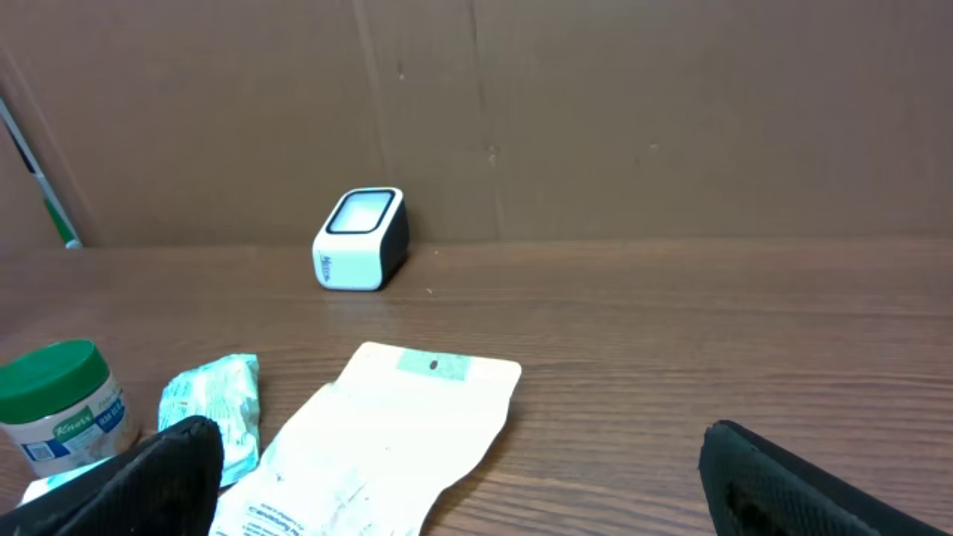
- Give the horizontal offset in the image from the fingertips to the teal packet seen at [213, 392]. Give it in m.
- 0.203m left
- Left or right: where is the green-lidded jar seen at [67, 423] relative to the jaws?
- Left
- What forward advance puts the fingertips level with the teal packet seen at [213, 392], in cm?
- Roughly 22.6cm
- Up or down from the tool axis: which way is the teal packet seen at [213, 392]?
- Down
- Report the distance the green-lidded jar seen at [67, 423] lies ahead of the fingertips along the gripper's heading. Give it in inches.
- Roughly 7.0in
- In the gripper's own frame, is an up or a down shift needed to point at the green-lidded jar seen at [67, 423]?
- Down
